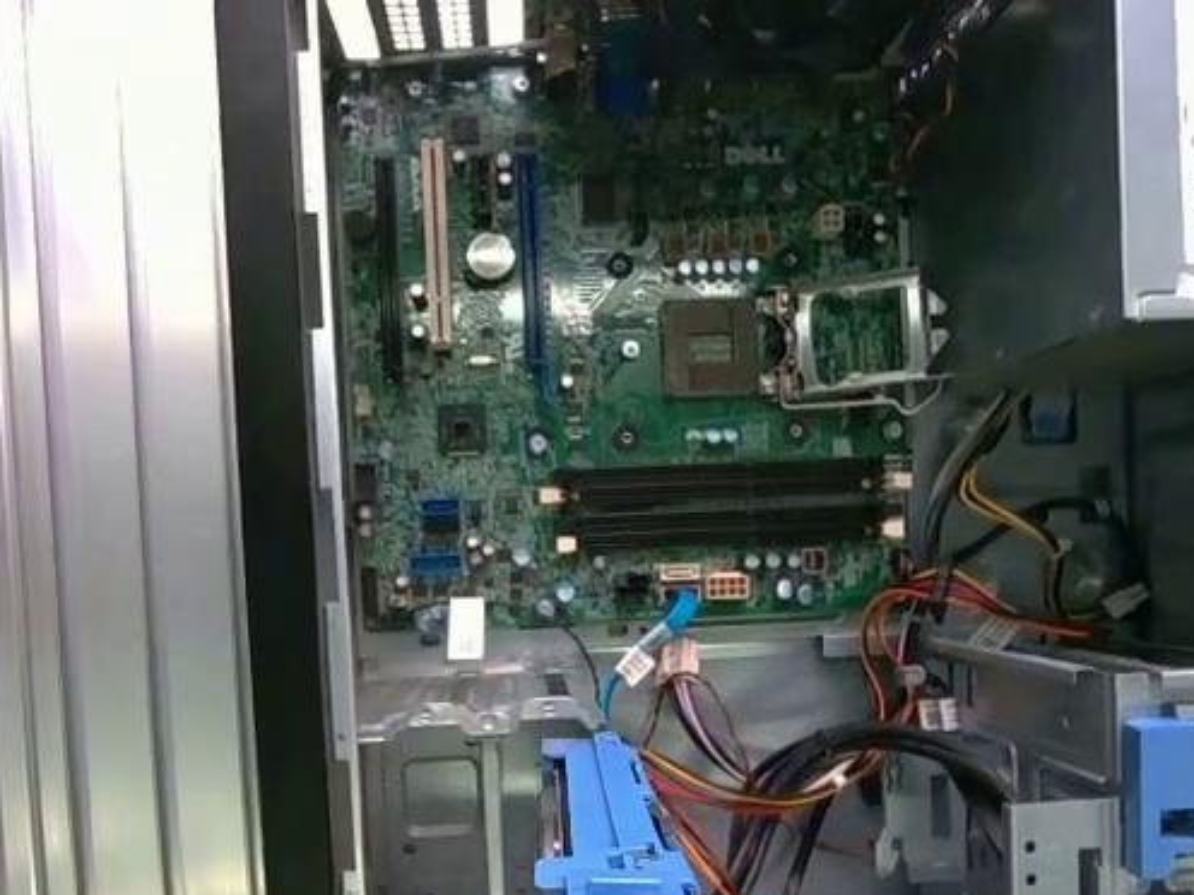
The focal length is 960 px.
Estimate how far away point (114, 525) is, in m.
0.430
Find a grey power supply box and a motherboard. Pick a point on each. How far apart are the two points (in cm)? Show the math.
Grey power supply box: at (1118, 186), depth ≈ 28.1 cm
Motherboard: at (631, 371), depth ≈ 41.7 cm
Gap in the image plane ≈ 13.7 cm
Depth gap = 41.7 - 28.1 = 13.6 cm
Distance = √(gap in the image plane² + depth gap²) = √(13.7² + 13.6²) = 19.3 cm
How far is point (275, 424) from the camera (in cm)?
25.9
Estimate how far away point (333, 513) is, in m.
0.265
